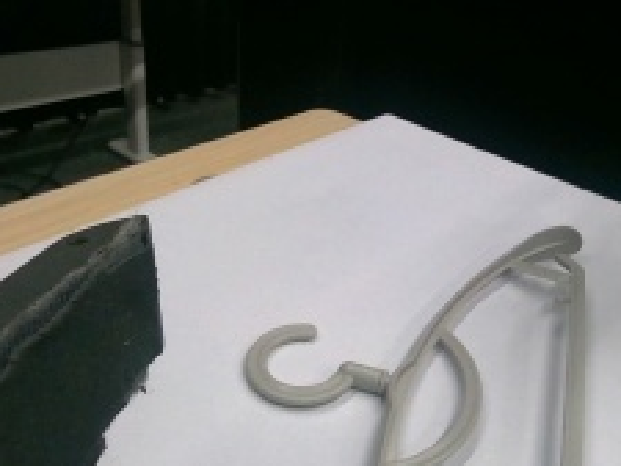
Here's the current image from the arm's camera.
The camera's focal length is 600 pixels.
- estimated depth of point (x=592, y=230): 20 in
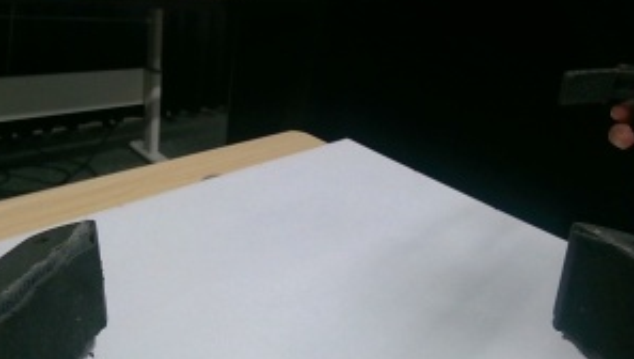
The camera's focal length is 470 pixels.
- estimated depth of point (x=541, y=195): 44 in
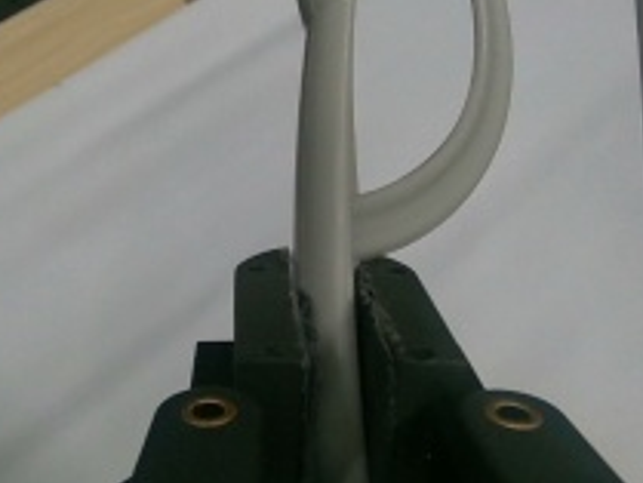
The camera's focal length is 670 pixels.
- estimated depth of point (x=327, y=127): 4 in
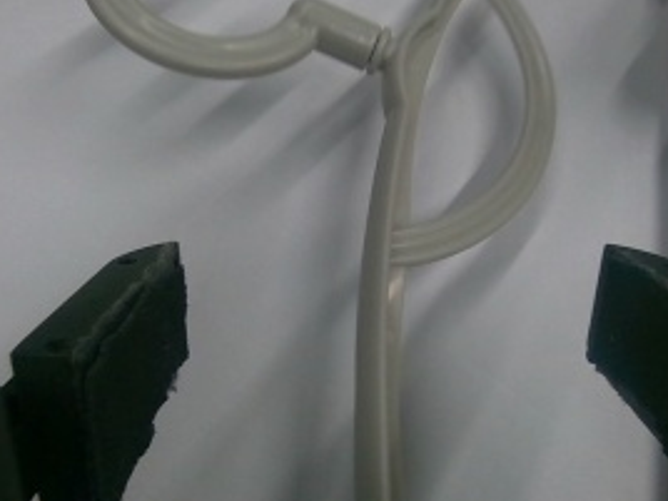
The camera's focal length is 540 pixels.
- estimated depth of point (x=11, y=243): 6 in
